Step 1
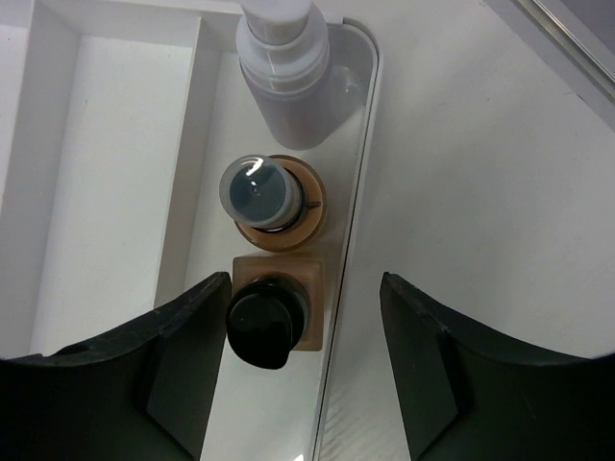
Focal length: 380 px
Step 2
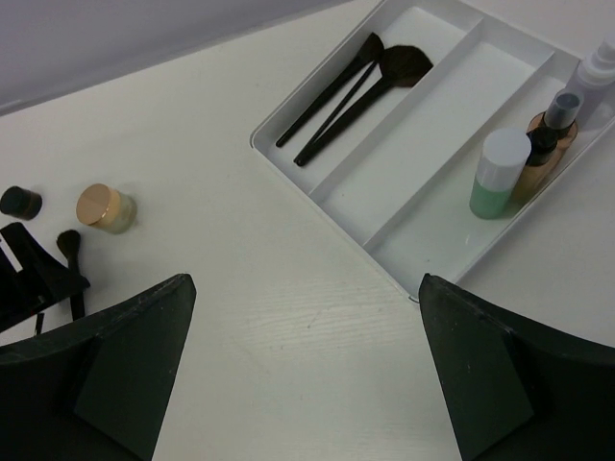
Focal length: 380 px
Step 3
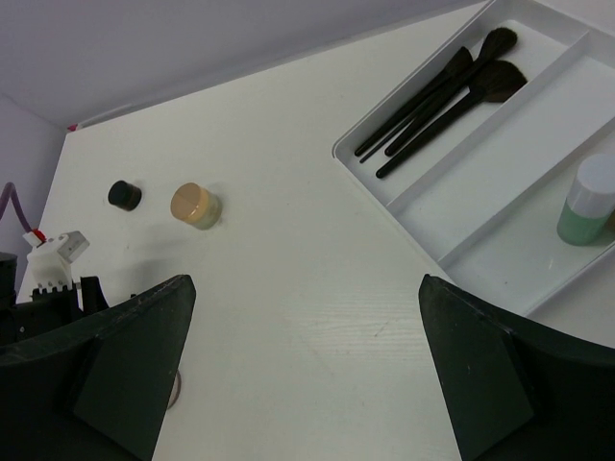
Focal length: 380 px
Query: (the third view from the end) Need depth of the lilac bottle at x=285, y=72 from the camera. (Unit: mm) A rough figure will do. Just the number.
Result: 109
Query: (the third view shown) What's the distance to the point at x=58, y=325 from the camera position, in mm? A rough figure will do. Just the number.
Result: 437
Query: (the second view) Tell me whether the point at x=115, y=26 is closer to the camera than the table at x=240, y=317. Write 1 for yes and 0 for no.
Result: 0
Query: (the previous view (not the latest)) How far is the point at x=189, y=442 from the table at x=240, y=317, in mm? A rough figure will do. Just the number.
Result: 138
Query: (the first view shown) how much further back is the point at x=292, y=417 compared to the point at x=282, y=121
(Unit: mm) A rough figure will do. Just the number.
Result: 43
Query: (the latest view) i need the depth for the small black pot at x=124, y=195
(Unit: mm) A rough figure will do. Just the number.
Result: 619
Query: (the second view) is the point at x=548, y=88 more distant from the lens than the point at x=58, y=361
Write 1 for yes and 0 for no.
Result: 1
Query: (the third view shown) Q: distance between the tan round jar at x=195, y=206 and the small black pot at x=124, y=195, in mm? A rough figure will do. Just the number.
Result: 186
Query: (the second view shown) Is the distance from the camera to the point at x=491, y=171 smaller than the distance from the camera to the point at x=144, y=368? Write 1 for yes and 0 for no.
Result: 0
